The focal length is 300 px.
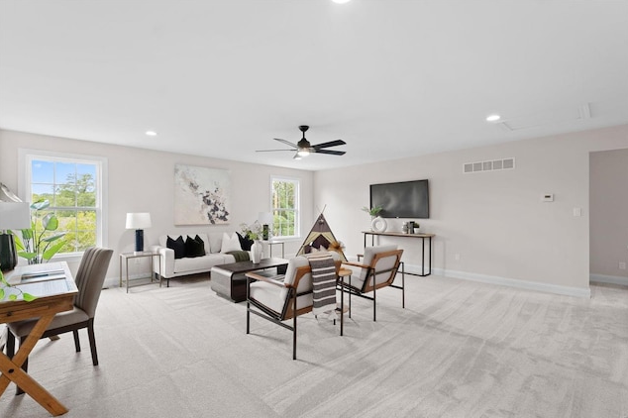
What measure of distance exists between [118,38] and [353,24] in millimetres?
1599

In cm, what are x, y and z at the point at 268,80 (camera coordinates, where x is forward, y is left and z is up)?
(275, 41, 117)

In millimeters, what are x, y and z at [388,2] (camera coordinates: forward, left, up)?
(1725, -429, 1185)

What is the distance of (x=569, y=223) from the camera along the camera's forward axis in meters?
4.58

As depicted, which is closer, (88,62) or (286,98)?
(88,62)

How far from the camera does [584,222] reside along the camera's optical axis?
4.46 meters

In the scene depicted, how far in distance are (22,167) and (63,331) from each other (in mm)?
3465

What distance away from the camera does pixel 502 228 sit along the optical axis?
5.21 meters

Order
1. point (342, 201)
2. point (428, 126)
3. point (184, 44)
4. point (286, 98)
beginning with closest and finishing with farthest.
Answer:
1. point (184, 44)
2. point (286, 98)
3. point (428, 126)
4. point (342, 201)

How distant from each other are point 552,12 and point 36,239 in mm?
6370

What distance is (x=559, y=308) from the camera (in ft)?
12.9

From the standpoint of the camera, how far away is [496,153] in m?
5.27

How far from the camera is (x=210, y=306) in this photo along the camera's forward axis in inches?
159

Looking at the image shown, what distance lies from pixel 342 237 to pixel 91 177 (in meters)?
5.40

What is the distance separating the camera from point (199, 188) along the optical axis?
6.20 metres

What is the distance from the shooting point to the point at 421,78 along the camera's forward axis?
2.71 m

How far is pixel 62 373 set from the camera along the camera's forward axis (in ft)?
7.79

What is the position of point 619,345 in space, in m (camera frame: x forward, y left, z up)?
(2.84, -2.89, -1.29)

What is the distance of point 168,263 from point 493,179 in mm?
5735

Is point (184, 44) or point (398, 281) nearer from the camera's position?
point (184, 44)

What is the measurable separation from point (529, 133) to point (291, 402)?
491 centimetres

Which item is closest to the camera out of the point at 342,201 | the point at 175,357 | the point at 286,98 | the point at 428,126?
the point at 175,357

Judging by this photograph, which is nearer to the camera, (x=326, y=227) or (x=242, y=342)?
(x=242, y=342)
